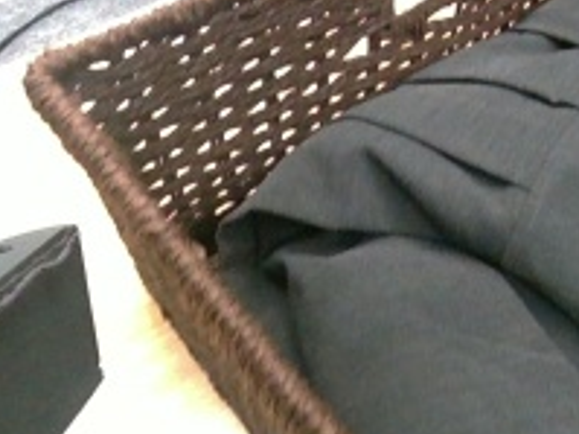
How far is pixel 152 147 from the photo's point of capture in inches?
9.98

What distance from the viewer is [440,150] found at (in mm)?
244

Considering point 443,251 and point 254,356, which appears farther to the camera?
point 443,251

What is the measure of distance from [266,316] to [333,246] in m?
0.04

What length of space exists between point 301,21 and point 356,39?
0.03 metres

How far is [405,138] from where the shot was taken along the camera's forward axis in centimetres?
25.1

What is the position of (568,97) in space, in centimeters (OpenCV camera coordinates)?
(11.6, -5.0, 25.4)

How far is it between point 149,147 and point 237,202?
0.05 m

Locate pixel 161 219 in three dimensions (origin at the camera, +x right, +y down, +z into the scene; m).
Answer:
(-0.033, 0.001, 0.170)

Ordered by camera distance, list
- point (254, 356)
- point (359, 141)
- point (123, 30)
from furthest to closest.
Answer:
point (359, 141)
point (123, 30)
point (254, 356)

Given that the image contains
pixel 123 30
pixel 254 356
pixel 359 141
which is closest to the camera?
pixel 254 356

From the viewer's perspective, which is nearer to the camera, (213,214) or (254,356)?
(254,356)

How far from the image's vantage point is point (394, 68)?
0.30 meters

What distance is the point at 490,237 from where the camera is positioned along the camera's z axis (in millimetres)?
227

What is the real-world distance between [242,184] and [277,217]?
0.128ft

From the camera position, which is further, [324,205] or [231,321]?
[324,205]

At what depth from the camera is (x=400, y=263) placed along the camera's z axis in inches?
9.17

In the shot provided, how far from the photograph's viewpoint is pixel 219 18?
0.778ft

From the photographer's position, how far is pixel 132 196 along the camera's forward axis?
175mm

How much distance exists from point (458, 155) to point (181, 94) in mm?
108

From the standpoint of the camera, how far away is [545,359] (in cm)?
20.2

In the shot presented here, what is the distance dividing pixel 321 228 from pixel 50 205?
159 millimetres

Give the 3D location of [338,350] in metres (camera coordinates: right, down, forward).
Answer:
(0.017, 0.047, 0.217)
